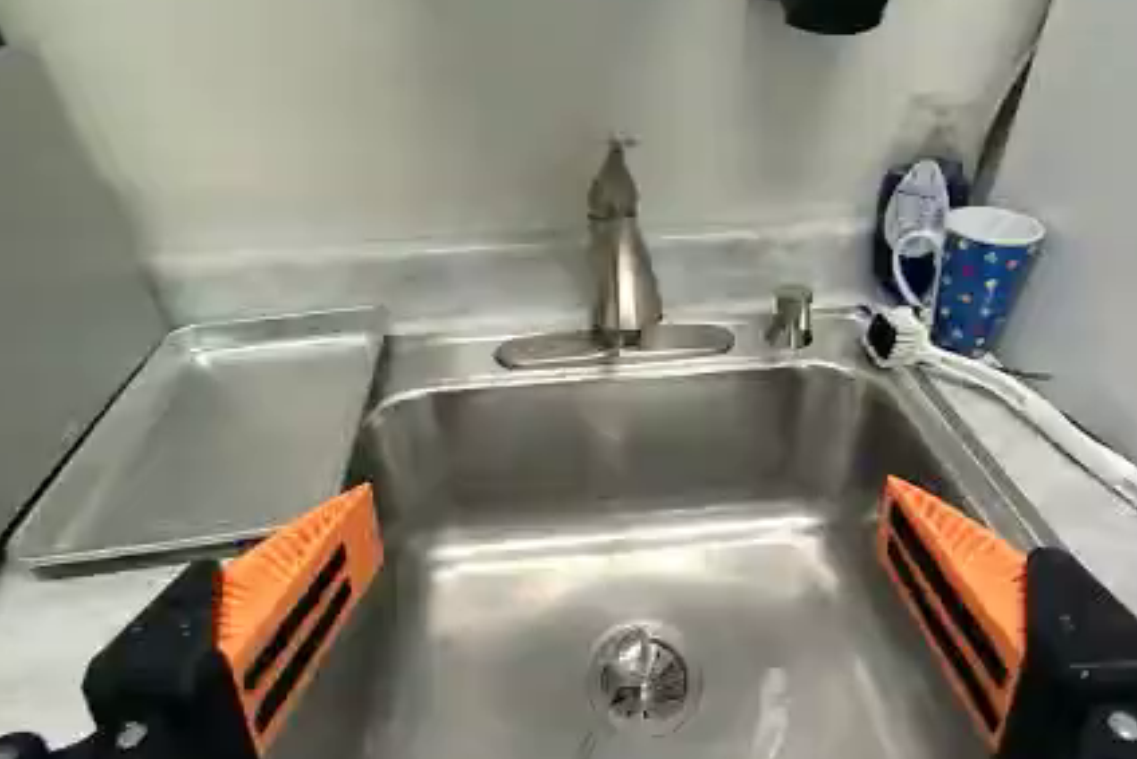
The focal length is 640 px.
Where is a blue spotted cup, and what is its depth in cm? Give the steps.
Location: (988, 245)
Edges: (930, 329), (987, 208)
Size in pixels = sqrt((987 - 930)^2 + (329 - 208)^2) = 134 px
True size ≈ 13.2 cm
Depth = focal length * true size / size in pixels = 640 * 13.2 / 134 = 63.0 cm
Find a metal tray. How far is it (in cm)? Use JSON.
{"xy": [226, 438], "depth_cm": 60.9}
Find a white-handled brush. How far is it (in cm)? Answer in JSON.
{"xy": [899, 344], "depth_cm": 64.5}
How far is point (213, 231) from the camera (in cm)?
66.7
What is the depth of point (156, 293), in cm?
68.6
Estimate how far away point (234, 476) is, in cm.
56.7
